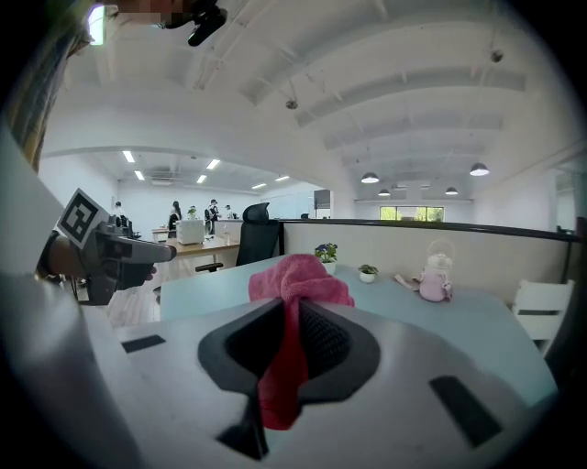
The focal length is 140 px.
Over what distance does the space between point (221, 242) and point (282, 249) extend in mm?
854

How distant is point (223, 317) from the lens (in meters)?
0.07

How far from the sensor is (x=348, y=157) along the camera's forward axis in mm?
4464

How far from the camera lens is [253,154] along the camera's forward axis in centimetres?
268.9

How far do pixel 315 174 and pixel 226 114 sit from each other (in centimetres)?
303.6

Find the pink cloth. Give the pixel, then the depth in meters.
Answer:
(293, 312), 0.099 meters

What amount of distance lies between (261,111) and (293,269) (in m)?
3.68

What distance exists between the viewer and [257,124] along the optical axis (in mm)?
2515

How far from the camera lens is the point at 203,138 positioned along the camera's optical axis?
1.90m

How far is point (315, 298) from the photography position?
4.08 inches

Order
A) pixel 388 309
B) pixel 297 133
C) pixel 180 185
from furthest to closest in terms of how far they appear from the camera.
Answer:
pixel 180 185 > pixel 297 133 > pixel 388 309

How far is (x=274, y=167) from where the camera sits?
3.19m

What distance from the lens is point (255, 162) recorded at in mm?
2780

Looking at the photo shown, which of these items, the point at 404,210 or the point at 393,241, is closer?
the point at 393,241

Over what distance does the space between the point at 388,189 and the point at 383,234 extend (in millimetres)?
5818

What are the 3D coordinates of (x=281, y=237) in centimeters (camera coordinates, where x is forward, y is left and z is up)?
(106.9, 9.9, -5.5)

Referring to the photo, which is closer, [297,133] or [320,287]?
[320,287]

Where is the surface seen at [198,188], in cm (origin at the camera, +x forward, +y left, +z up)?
(478.1, 384.0, 171.5)
